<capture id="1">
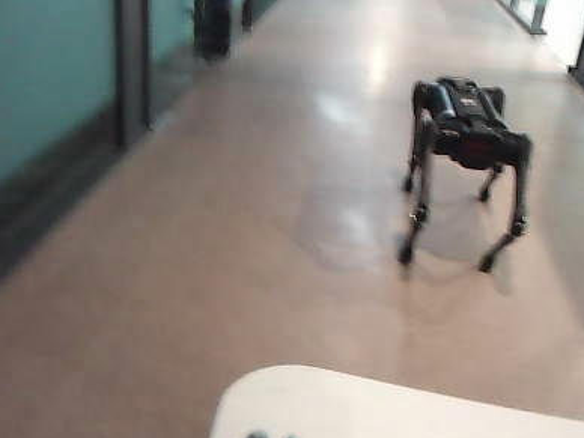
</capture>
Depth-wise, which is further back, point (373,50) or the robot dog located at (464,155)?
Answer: point (373,50)
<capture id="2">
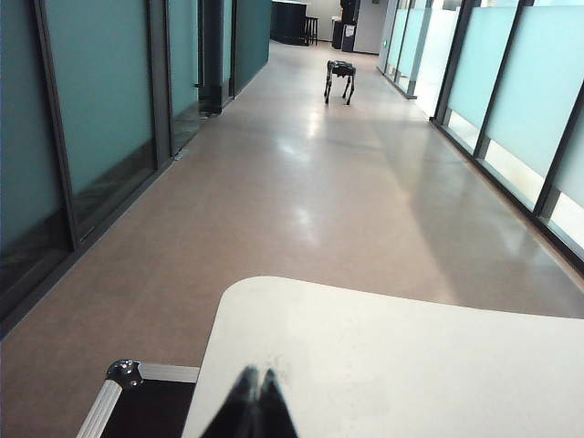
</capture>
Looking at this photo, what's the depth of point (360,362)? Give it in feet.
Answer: 1.1 feet
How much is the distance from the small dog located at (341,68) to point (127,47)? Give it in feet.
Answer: 11.4 feet
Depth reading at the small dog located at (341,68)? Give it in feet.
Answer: 16.4 feet
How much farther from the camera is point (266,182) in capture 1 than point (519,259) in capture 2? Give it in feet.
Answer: 1.5 feet
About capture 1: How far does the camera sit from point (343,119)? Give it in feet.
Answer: 10.6 feet
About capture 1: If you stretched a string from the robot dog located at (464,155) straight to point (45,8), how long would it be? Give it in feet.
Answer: 4.0 feet
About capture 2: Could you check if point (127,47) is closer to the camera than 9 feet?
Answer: yes
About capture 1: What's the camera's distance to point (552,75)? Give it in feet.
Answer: 14.3 feet
